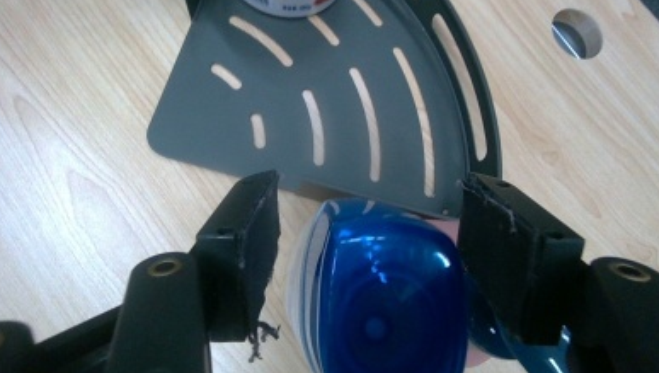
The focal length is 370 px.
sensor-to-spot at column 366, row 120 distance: 26 cm
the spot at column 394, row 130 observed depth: 27 cm
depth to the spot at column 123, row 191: 23 cm
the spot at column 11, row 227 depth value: 22 cm
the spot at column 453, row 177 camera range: 26 cm
